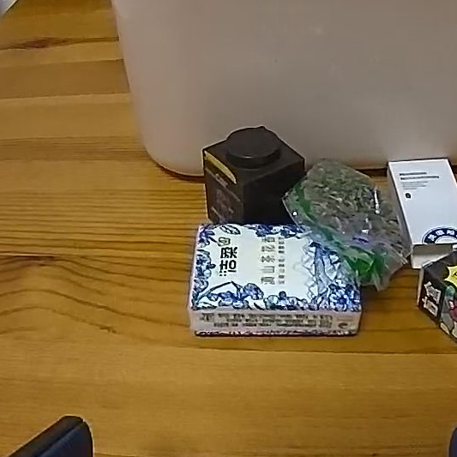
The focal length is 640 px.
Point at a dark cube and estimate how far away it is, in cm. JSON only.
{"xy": [253, 174], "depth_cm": 26.3}
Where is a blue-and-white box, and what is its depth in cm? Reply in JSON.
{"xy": [273, 291], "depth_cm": 24.0}
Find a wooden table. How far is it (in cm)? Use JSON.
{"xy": [33, 230], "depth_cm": 29.7}
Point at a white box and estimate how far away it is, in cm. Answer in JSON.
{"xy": [431, 208], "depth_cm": 28.6}
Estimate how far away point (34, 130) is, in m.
0.358
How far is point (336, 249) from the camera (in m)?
0.249
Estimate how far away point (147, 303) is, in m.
0.264
